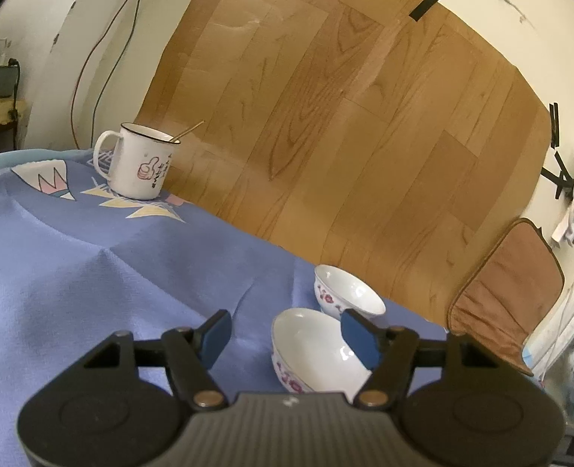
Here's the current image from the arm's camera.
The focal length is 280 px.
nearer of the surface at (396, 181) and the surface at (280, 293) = the surface at (280, 293)
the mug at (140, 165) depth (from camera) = 0.31 meters
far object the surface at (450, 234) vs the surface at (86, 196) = the surface at (450, 234)
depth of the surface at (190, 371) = 0.07 meters
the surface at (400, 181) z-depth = 0.45 meters
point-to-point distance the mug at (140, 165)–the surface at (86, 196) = 0.08 meters
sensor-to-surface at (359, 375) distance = 0.19 meters
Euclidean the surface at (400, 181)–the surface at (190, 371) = 0.46 meters
